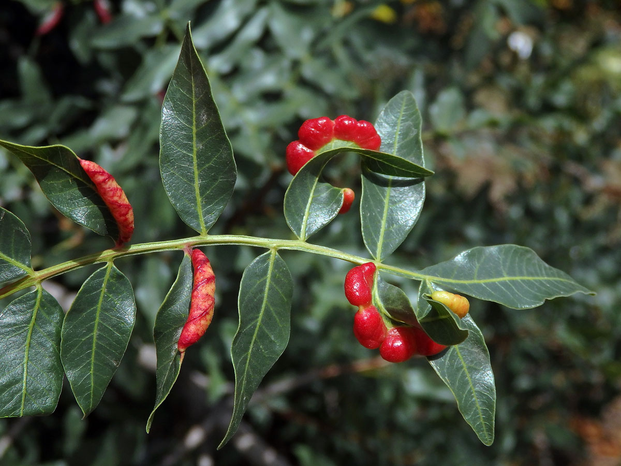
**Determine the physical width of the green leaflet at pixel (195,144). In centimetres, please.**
1.5 cm

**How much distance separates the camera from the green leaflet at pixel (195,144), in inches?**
7.0 in

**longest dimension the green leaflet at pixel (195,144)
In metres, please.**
0.044 m

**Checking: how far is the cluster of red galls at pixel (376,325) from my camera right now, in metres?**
0.178 m

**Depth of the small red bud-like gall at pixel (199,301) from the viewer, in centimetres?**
16.8 cm

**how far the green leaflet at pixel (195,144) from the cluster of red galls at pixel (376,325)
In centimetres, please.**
5.5 cm

